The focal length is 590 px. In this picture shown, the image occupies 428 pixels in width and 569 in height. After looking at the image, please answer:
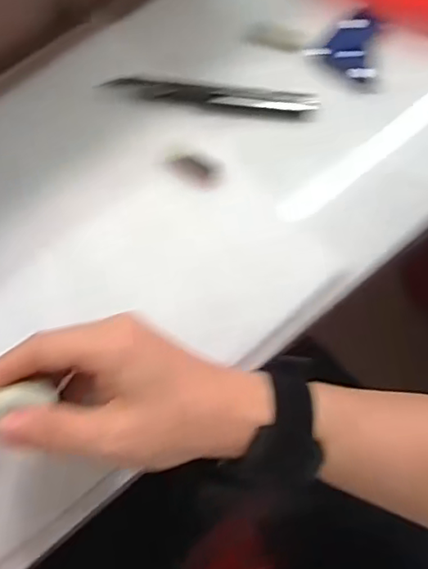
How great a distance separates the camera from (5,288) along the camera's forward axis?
34.8cm

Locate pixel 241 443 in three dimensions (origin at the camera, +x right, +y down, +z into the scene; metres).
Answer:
(0.013, 0.073, 0.287)

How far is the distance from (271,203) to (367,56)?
13.2 cm

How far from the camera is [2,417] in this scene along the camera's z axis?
284mm

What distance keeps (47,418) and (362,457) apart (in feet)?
0.513

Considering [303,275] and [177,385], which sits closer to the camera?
[177,385]

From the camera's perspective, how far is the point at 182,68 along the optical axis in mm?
386

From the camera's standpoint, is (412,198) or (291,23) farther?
(291,23)

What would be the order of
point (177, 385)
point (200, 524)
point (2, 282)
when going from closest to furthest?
point (177, 385) → point (2, 282) → point (200, 524)

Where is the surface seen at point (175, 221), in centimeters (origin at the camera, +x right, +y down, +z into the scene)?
(-2.4, -4.0, 36.6)

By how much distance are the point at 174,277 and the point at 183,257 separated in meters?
0.013

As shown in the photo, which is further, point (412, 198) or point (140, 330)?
point (412, 198)

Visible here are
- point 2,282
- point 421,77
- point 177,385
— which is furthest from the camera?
point 421,77

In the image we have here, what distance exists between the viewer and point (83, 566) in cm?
68.7

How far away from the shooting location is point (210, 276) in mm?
363

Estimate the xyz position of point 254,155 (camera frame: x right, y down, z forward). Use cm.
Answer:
(2.6, -8.3, 37.1)

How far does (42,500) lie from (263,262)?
0.178 m

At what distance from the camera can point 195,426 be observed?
28.1cm

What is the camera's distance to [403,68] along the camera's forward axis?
38.7 cm

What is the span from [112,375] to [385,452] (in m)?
0.141

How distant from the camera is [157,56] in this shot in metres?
0.388

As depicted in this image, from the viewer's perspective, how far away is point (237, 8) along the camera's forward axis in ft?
1.310

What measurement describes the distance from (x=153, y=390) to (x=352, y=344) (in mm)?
392
